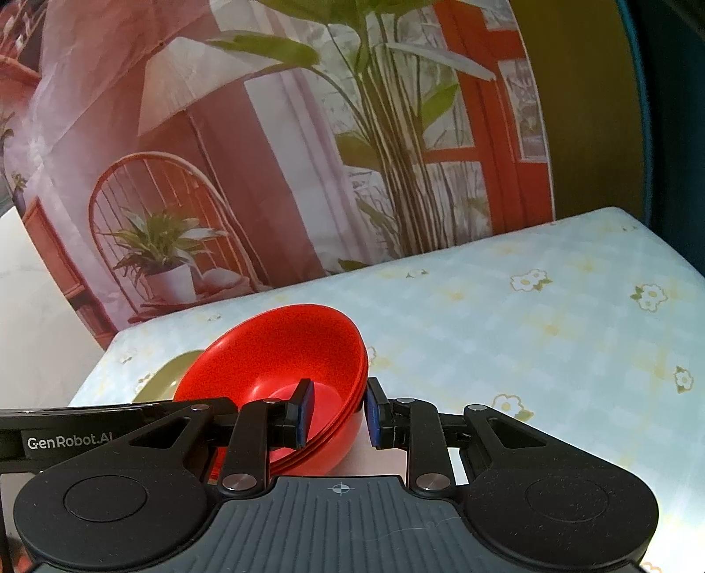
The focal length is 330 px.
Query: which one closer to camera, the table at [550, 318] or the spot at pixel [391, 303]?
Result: table at [550, 318]
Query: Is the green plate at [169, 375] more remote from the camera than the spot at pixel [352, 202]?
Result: No
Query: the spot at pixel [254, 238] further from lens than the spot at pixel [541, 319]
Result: Yes
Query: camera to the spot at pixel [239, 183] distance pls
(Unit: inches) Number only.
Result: 18.9
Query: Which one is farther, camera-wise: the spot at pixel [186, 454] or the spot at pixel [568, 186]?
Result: spot at pixel [568, 186]
